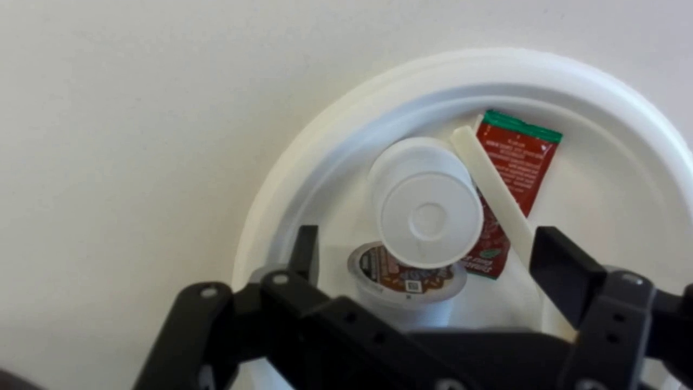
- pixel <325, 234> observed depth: 0.186 m
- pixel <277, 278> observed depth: 0.114 m
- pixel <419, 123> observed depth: 0.172 m
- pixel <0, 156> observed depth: 0.172 m
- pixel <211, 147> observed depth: 0.177 m
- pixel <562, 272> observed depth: 0.135 m
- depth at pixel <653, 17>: 0.178 m
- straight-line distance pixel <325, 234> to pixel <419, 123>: 0.066 m
